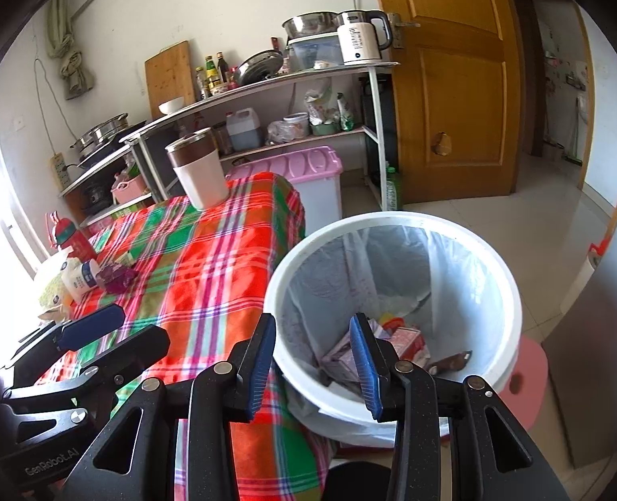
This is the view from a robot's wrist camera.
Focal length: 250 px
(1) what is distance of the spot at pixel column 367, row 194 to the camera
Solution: 51.3 in.
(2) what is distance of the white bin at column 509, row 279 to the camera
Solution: 6.8 in.
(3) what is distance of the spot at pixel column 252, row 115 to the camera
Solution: 41.2 in.
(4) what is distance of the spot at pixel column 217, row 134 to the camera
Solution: 43.7 in.
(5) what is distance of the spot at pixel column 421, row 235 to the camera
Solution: 11.0 in.
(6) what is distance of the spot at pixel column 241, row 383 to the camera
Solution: 2.7 in.
